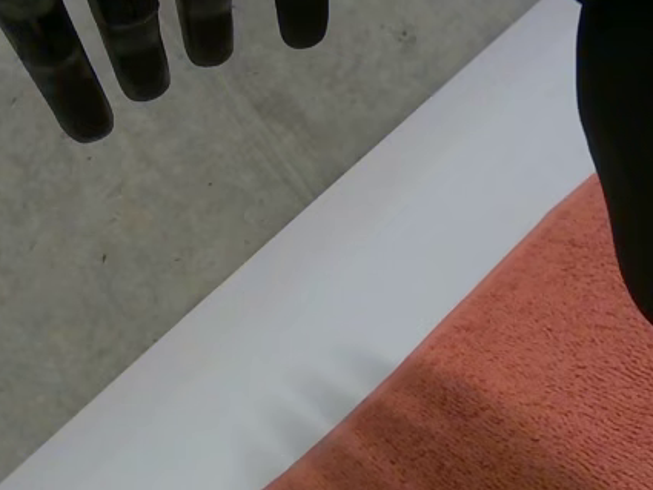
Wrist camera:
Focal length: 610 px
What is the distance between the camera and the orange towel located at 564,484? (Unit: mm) around 194mm
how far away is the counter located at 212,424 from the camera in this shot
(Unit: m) around 0.384m
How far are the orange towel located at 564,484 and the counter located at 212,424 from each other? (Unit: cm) around 24.6cm
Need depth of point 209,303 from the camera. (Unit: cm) around 61.2cm
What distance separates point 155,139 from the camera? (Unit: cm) around 60.9cm
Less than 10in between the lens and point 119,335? no
